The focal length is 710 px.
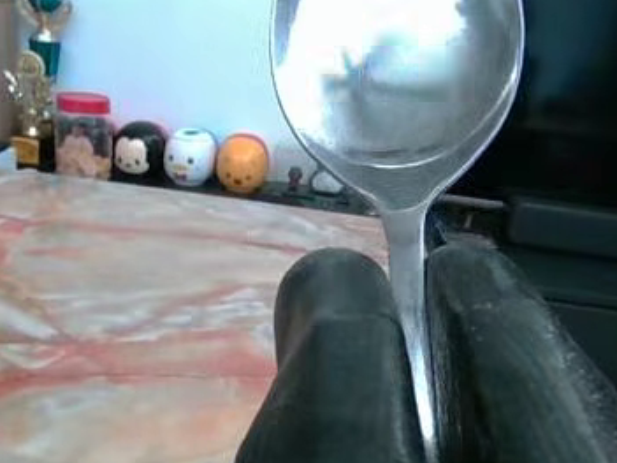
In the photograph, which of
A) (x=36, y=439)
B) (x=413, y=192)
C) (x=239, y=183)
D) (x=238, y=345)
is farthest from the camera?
(x=239, y=183)

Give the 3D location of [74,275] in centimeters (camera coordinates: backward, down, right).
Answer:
(-55.1, 3.5, -18.6)

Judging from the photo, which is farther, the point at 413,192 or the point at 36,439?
the point at 36,439

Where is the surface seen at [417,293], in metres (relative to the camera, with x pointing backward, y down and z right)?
(-0.102, 0.009, 0.016)

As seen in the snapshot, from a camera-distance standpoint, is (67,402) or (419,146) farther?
(67,402)

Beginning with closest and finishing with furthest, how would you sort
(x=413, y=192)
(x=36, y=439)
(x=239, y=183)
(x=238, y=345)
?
(x=413, y=192) < (x=36, y=439) < (x=238, y=345) < (x=239, y=183)

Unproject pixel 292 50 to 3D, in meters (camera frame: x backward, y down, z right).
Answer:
(-0.117, -0.030, -0.003)

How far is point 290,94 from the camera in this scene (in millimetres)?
117

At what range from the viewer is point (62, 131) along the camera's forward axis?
134.2 centimetres

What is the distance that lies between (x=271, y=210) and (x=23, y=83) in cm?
84.6

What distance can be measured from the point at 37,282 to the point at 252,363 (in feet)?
0.64

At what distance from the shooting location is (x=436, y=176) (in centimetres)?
11.1

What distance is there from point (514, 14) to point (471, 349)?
0.07 meters

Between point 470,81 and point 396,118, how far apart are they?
13mm

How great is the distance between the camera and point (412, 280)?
103 mm

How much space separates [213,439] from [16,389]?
118 mm

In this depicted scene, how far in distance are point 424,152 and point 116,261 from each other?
51.1cm

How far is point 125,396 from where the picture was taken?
39.4cm

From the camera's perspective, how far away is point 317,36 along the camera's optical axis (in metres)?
0.12

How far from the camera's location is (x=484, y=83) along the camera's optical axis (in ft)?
0.38

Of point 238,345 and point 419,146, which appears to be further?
point 238,345

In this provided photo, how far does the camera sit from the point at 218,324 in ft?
1.63

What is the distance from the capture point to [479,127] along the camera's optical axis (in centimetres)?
11.3
